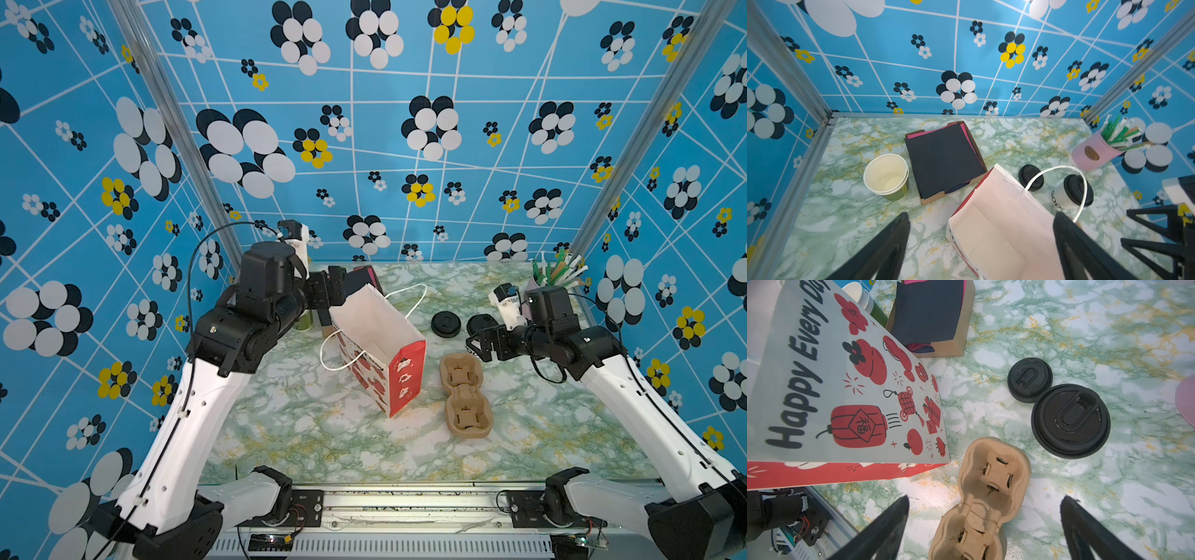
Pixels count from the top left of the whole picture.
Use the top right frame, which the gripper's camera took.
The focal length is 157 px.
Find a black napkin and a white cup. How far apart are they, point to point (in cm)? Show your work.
Black napkin: at (943, 160), depth ≈ 49.8 cm
White cup: at (1058, 196), depth ≈ 50.8 cm
Gap across the image ≈ 38.6 cm
Depth gap = 50.8 − 49.8 = 1.0 cm
Straight-line distance = √(gap across the image² + depth gap²) = √(38.6² + 1.0²) = 38.6 cm
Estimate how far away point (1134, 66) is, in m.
0.654
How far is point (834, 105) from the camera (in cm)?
56.2
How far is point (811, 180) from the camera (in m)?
0.429
